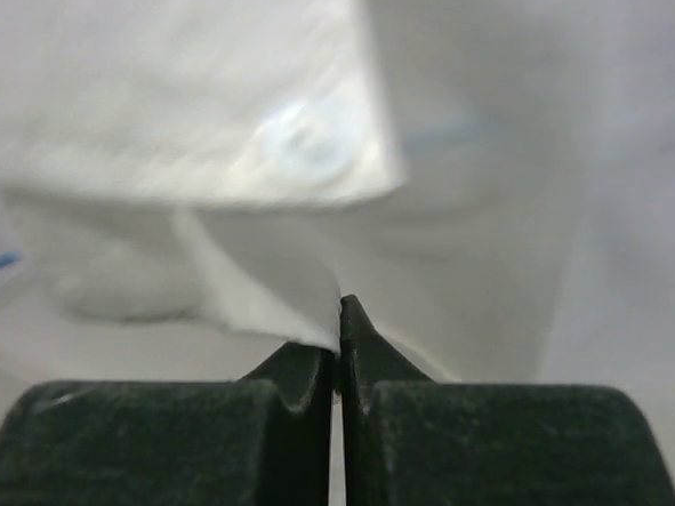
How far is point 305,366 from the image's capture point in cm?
8.8

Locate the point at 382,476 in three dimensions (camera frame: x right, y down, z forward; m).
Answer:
(0.003, 0.017, 0.034)

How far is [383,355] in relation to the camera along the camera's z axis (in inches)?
3.72

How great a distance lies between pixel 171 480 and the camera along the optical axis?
0.100ft

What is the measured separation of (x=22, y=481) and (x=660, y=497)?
43 millimetres

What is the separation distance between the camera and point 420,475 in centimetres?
3.0

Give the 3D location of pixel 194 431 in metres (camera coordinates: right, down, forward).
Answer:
(-0.010, 0.013, 0.032)

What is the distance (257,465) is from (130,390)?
0.011 m

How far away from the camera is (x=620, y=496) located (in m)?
0.029

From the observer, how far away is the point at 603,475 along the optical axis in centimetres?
3.0

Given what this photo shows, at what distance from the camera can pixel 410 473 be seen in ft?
0.101

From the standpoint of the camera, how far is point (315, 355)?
94 mm

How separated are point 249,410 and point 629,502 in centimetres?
2.7

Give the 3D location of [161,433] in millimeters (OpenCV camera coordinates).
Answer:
(-13, 13, 32)

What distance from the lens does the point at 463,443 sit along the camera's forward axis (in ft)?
0.104
